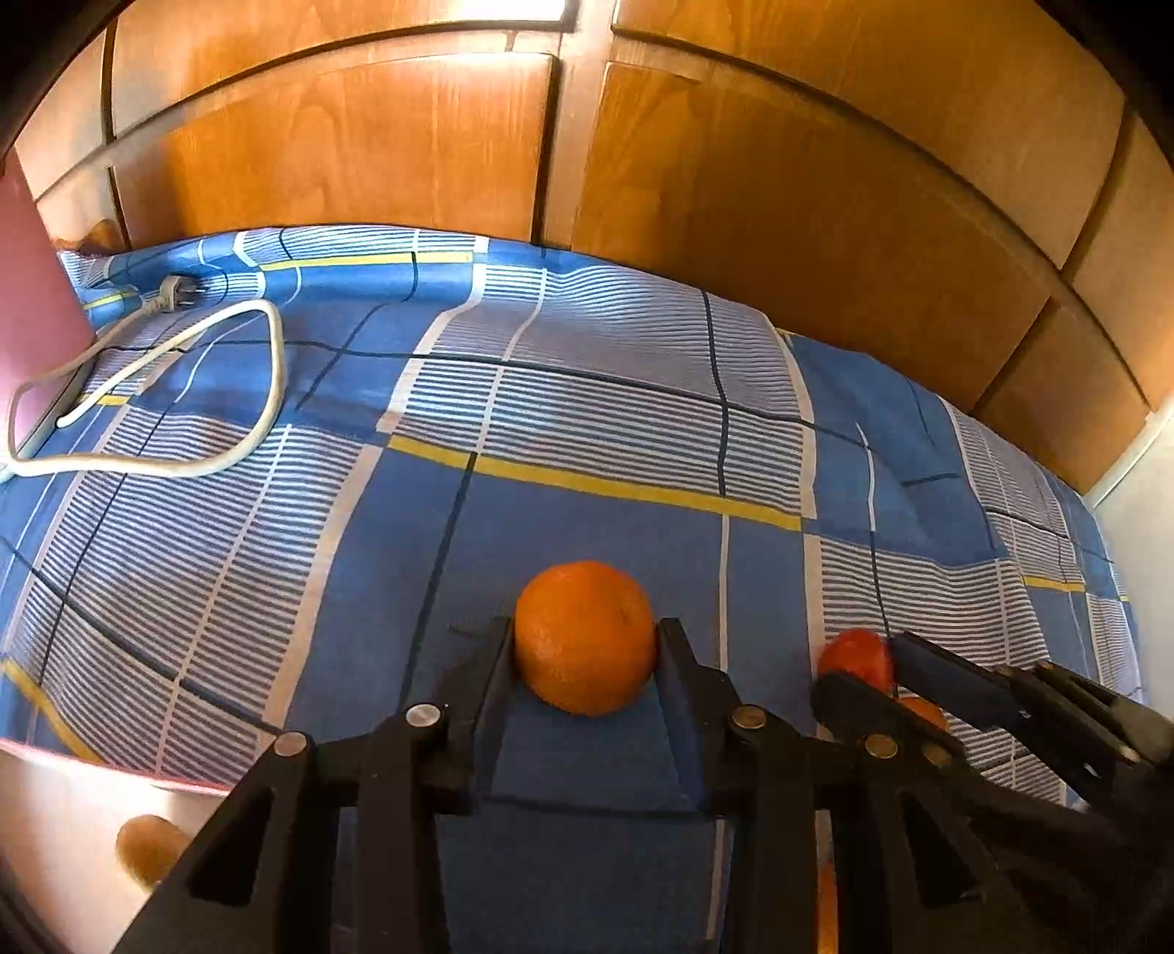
Quick check: is the orange at [585, 630] more than 2 cm wide? Yes or no? -> Yes
Moving the red tomato at [858, 650] toward the orange at [585, 630]: is that a move to the left or to the right in this view? -> Left
